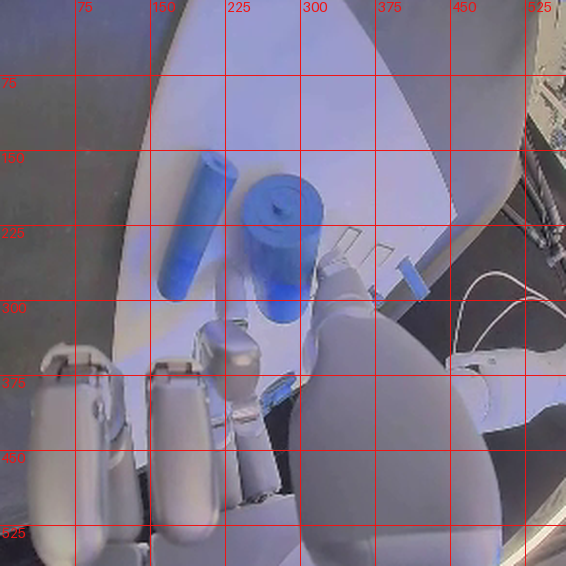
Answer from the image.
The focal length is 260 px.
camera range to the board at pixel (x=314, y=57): 82 mm
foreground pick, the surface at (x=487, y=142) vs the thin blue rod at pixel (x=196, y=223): the thin blue rod at pixel (x=196, y=223)
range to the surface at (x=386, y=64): 101 mm
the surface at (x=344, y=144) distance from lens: 120 mm
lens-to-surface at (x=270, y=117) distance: 90 mm
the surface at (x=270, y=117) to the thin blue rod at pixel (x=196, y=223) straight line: 40 mm
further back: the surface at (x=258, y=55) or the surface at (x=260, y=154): the surface at (x=260, y=154)
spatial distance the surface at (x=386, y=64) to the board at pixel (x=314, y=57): 42 mm
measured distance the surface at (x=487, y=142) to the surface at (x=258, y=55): 280 mm
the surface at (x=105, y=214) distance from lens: 79 mm
